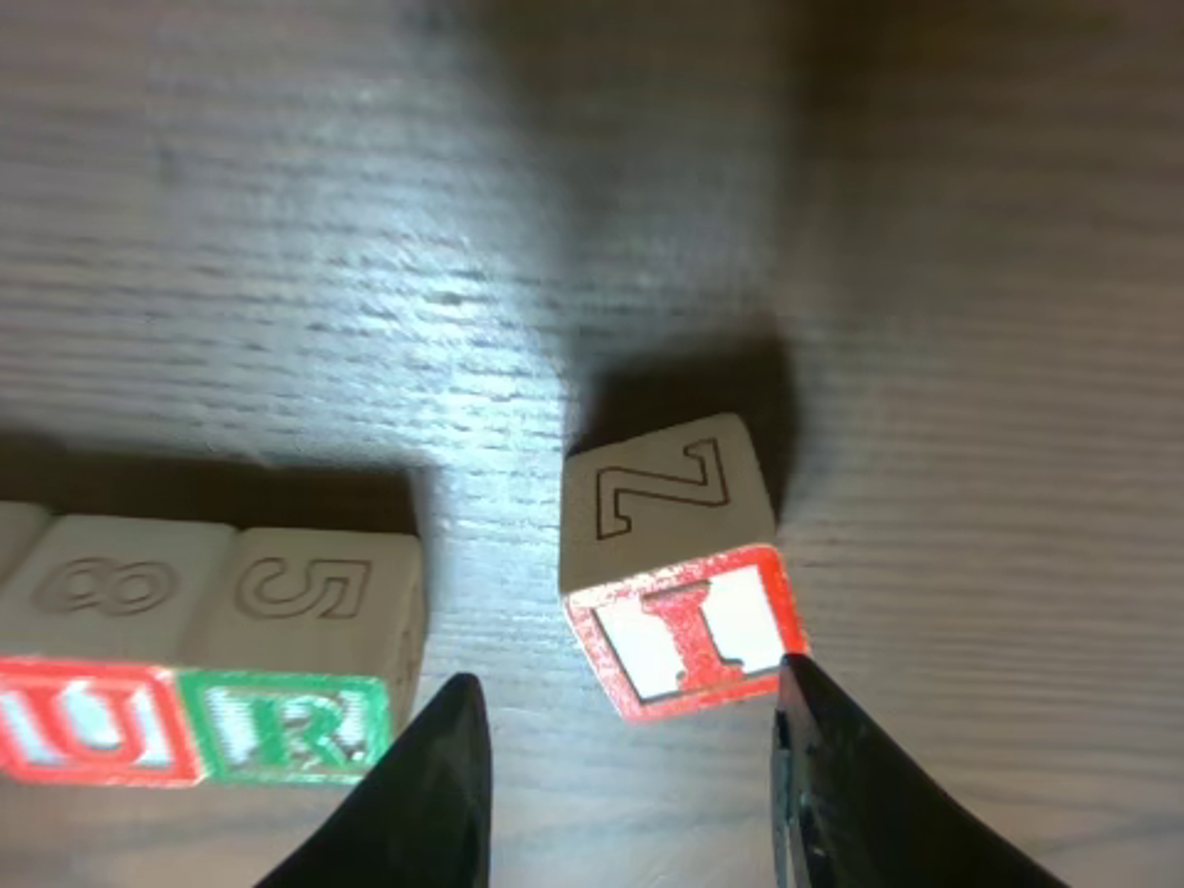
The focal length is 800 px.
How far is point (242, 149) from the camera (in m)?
0.100
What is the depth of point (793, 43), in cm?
9.5
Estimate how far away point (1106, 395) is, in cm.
12.5
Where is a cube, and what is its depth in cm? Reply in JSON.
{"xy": [682, 615], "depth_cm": 11.1}
